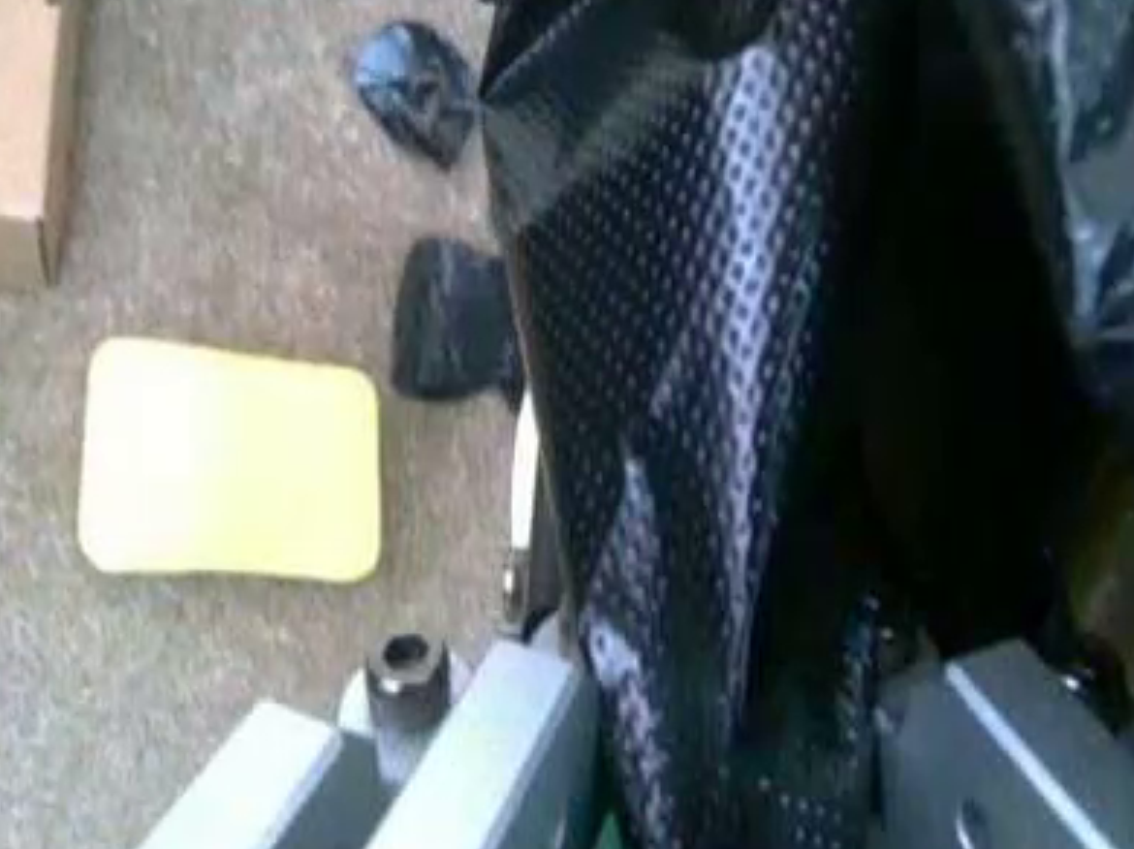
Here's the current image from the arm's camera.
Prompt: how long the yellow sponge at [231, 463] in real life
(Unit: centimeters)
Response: Roughly 11.1 cm.

